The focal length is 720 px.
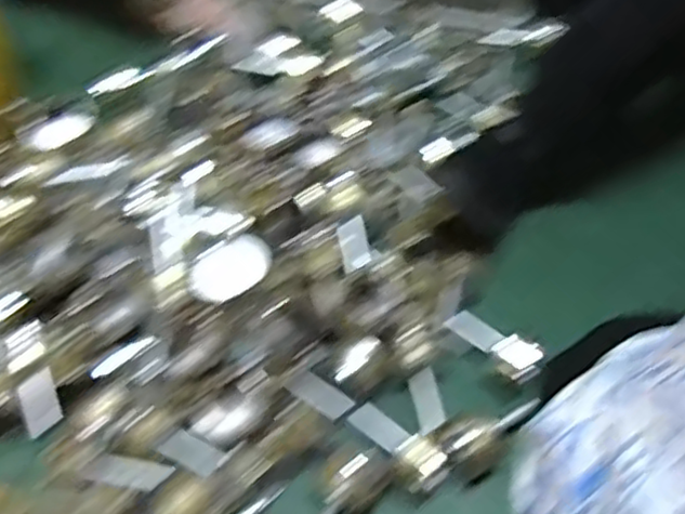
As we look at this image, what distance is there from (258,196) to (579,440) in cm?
64.4

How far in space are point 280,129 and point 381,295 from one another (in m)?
0.291

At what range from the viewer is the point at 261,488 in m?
0.686

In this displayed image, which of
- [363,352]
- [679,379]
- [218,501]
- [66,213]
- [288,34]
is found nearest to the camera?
[679,379]

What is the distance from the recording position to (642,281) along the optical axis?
98.5 centimetres

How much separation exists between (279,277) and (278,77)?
41.3 cm

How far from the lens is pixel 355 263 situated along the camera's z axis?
81.5 cm

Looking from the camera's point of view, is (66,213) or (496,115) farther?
(496,115)

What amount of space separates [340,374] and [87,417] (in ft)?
0.825

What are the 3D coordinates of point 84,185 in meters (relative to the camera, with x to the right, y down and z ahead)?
(-0.287, -0.080, 0.829)

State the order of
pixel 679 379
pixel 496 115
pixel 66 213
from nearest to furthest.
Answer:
pixel 679 379 → pixel 66 213 → pixel 496 115

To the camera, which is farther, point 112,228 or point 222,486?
point 112,228

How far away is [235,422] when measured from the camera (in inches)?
27.79

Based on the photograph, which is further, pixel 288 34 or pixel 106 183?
pixel 288 34

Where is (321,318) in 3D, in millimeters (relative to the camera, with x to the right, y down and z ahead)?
(-22, 67, 783)

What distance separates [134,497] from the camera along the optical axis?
698 millimetres

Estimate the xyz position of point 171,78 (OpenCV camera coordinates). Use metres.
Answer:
(-0.240, -0.253, 1.036)

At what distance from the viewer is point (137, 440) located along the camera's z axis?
28.24 inches

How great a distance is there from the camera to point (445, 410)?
0.749m

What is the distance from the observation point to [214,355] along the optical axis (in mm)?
752

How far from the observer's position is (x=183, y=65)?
40.86 inches

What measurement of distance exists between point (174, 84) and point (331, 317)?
17.81 inches

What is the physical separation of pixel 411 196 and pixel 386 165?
0.061 meters
